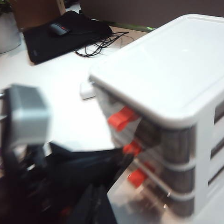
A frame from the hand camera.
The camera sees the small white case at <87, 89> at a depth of 18.4 inches.
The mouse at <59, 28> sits 31.0 inches from the camera.
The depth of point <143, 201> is 10.6 inches.
